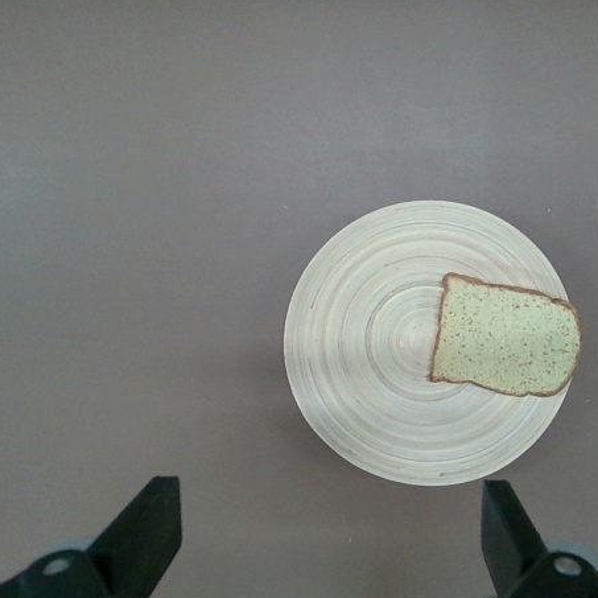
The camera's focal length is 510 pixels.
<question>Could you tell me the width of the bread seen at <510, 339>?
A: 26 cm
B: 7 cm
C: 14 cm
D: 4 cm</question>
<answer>C: 14 cm</answer>
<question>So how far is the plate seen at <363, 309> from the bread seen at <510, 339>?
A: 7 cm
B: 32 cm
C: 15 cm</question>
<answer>C: 15 cm</answer>
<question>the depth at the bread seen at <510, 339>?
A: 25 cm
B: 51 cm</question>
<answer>B: 51 cm</answer>
